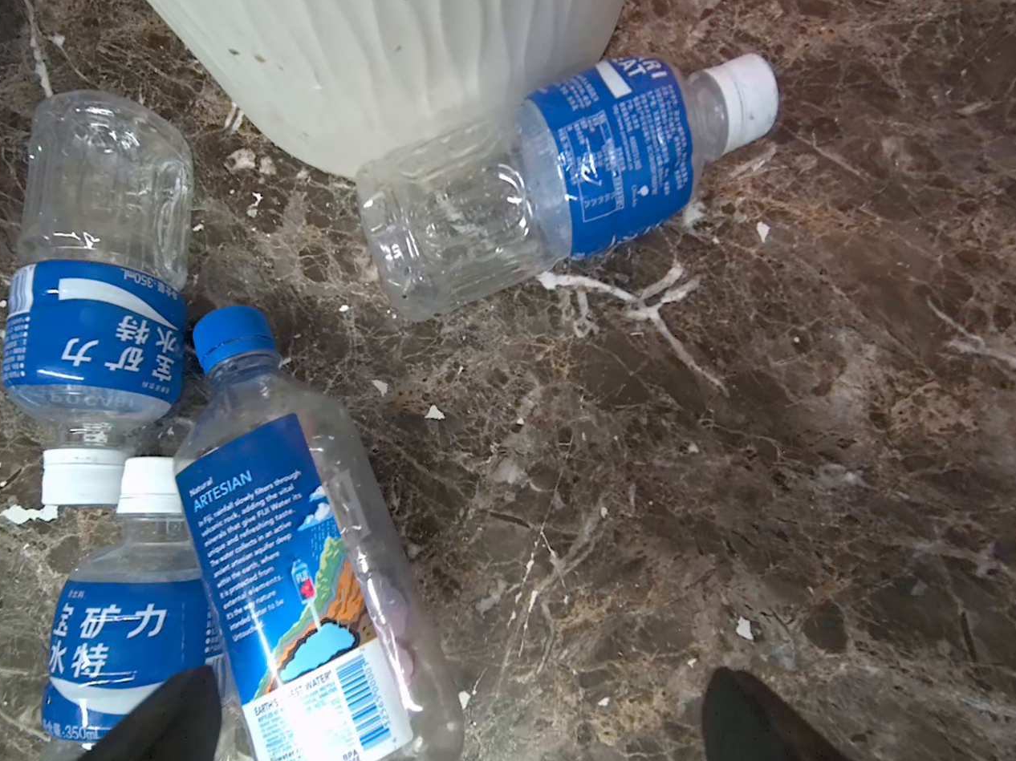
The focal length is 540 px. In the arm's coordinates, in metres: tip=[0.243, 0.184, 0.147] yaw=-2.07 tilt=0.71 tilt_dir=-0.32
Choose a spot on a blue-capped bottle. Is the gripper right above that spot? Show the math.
Blue-capped bottle: at (309, 578)
Where the gripper would land: (498, 600)
Gap right in the image ≈ -0.056 m
Gap up in the image ≈ 0.013 m
Image right, in the arm's axes = (cos(yaw), sin(yaw)) = (cos(-2.07), sin(-2.07)) = (-0.479, -0.878)
Image up, in the arm's axes = (-sin(yaw), cos(yaw)) = (0.878, -0.479)
Move = gap right × image right + gap up × image up = -0.056 × (-0.479, -0.878) + 0.013 × (0.878, -0.479) = (0.038, 0.043) m
Target = tip + move = (0.243, 0.184) + (0.038, 0.043) = (0.281, 0.227) m
Length of the move = √(0.038² + 0.043²) = 0.057 m
Lined up (within 0.02 m)? 0.057 ≥ 0.02, so no
